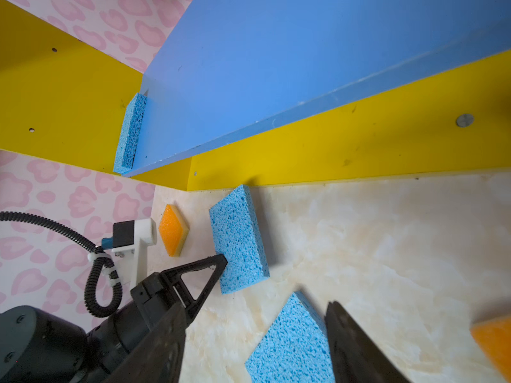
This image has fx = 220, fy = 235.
Operator: If the hand sits mid-frame, which side of it, left or right, has less room to spare because of the light blue sponge at [133, 115]?
Robot: left
Operator: Is the right half of the image free of the orange sponge at [171, 228]?
Robot: yes
Operator: To slip past the orange sponge at [171, 228] without contact, should the gripper travel along the left or right part of the frame?
Robot: right
